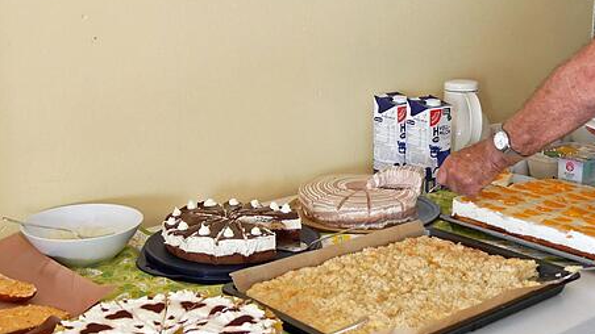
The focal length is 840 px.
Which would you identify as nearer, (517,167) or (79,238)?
(79,238)

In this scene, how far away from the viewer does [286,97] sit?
73.6 inches

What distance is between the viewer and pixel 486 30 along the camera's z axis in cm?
227

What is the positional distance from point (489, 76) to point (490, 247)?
943 mm

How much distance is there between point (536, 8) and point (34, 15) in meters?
1.49

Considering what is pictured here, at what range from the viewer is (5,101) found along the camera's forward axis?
1484mm

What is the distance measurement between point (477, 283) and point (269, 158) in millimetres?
681

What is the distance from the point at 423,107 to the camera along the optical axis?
186cm

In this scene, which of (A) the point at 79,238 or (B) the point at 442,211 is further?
(B) the point at 442,211

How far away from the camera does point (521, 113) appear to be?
147 cm

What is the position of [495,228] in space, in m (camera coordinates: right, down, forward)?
(0.39, 0.12, 1.64)

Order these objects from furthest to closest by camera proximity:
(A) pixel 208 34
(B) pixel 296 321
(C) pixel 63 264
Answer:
(A) pixel 208 34 > (C) pixel 63 264 > (B) pixel 296 321

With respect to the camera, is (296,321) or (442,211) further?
(442,211)

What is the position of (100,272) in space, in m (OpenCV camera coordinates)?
(-0.33, 0.18, 1.44)

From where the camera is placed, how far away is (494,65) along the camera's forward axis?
2.33m

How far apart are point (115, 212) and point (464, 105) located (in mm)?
922

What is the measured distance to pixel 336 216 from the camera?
164 cm

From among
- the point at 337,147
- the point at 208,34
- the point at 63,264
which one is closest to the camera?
the point at 63,264

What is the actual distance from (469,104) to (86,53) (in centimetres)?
95

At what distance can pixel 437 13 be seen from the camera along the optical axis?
83.7 inches

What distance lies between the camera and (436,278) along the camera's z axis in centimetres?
135

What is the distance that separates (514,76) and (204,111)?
1.06 meters

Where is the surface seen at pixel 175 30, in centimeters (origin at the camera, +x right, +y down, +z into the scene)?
(-24, -27, 165)
